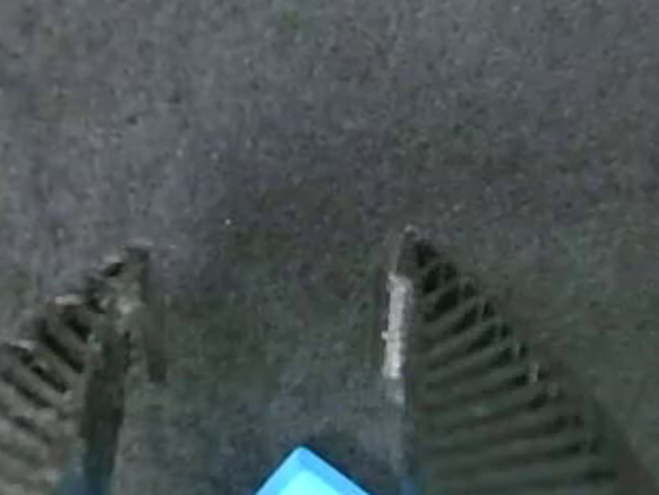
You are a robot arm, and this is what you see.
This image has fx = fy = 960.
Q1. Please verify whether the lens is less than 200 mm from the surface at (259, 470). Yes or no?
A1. Yes.

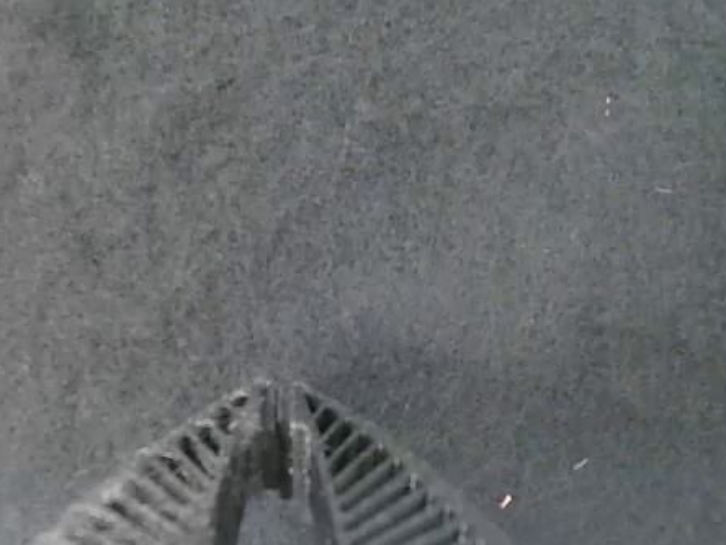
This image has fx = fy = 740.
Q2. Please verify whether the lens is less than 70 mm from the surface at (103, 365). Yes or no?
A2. No.

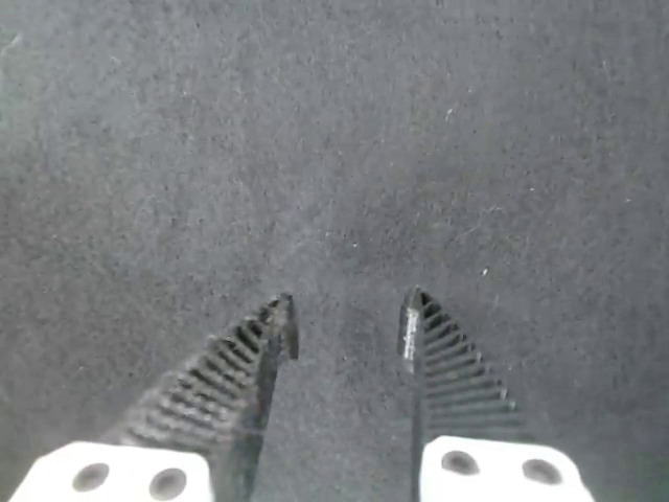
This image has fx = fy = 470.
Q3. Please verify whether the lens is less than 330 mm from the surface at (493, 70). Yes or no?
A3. Yes.

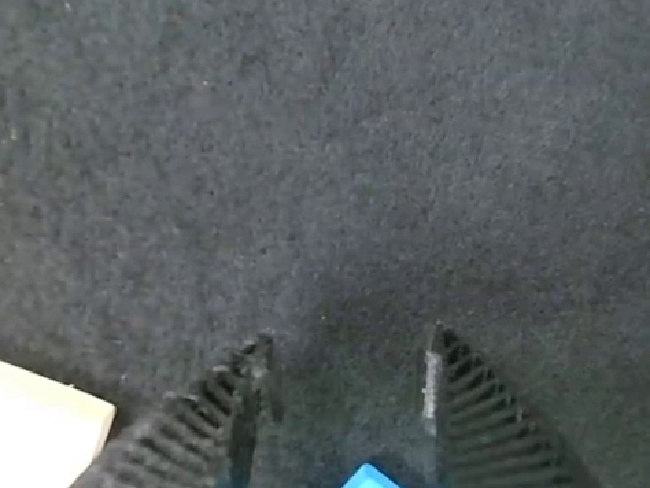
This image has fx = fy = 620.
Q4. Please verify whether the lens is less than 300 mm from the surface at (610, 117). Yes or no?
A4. Yes.

